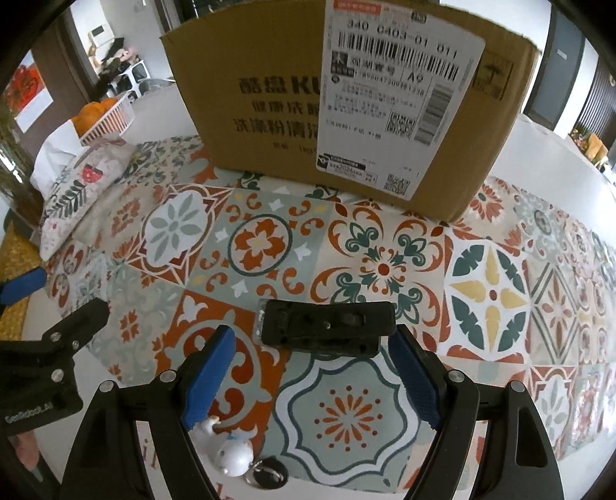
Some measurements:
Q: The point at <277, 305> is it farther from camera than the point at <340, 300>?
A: Nope.
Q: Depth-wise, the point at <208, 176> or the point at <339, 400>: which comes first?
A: The point at <339, 400>.
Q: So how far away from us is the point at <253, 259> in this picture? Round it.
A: 17cm.
